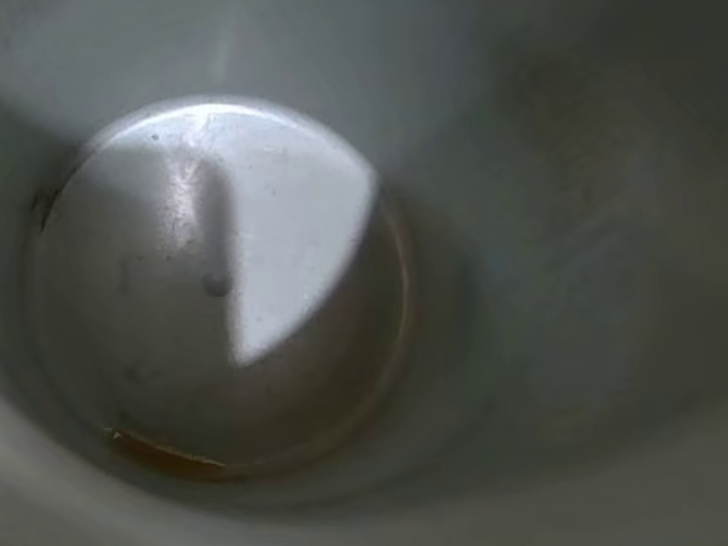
If I'm looking through this camera, how far away is the light grey cup @ column 215, row 281? Roughly is fine.
Roughly 15 cm
pixel column 190, row 267 further than 20 cm from cam
(yes/no)
No
What's the depth to pixel column 194, row 430? Roughly is fine.
Roughly 15 cm
